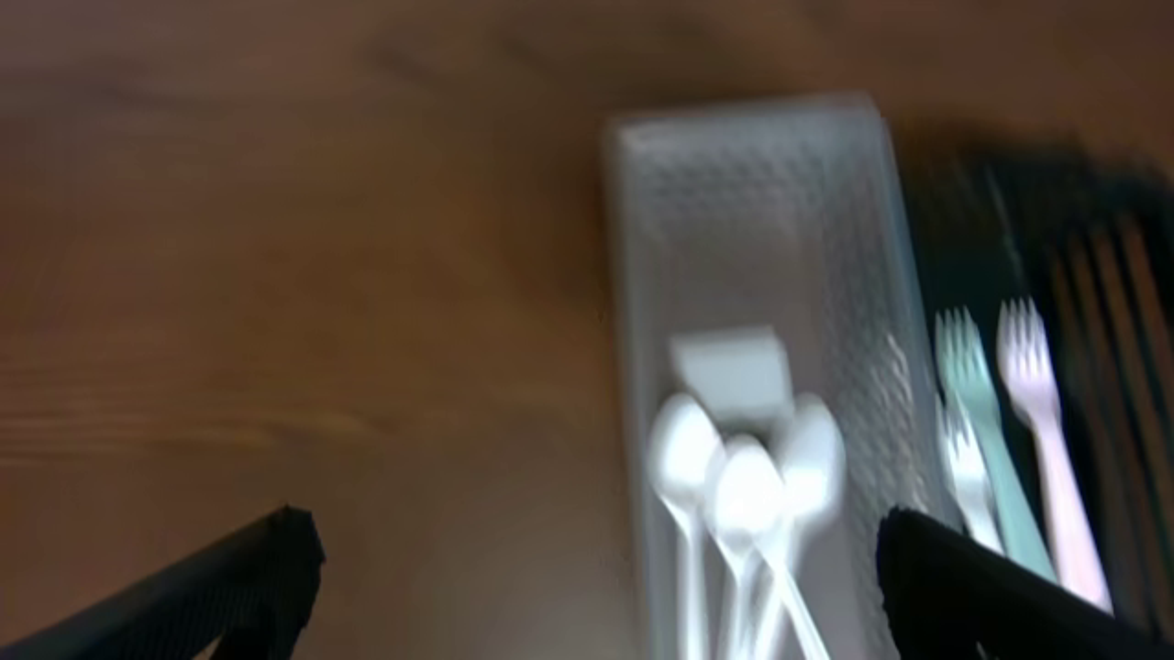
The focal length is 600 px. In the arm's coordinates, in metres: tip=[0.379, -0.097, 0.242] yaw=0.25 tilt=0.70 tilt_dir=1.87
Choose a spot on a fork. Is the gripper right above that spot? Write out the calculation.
Fork: pixel (1024, 358)
Going straight down, the gripper lands at: (605, 496)
Error right in the picture: about 0.237 m
Error up in the picture: about 0.078 m
Picture right, in the arm's axes = (cos(yaw), sin(yaw)) = (cos(0.25), sin(0.25)) = (0.969, 0.247)
Picture up, in the arm's axes = (-sin(yaw), cos(yaw)) = (-0.247, 0.969)
Move = error right * picture right + error up * picture up = 0.237 * (0.969, 0.247) + 0.078 * (-0.247, 0.969) = (0.210, 0.134) m
New position = tip + move = (0.379, -0.097) + (0.210, 0.134) = (0.589, 0.037) m
Distance to move = sqrt(0.210^2 + 0.134^2) = 0.249 m
Lined up (within 0.02 m)? 0.249 >= 0.02, so no
